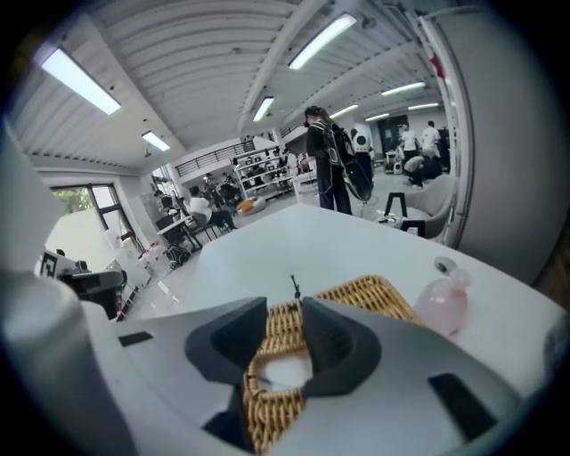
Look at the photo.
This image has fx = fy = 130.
- If I'm looking through this camera, how far away is the surface at column 216, row 243 in m? A rough figure will do.
- The z-distance from the camera to the surface at column 216, row 243 is 0.62m.
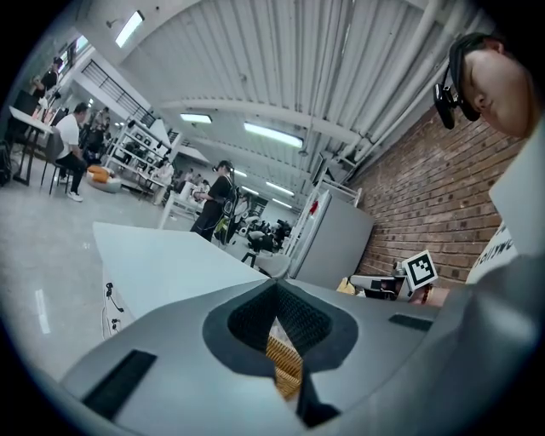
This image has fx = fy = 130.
- If I'm looking through this camera, how far away is the surface at column 266, row 146 in m? A rough figure will do.
- The z-distance from the camera to the surface at column 266, row 146 is 3.34m.
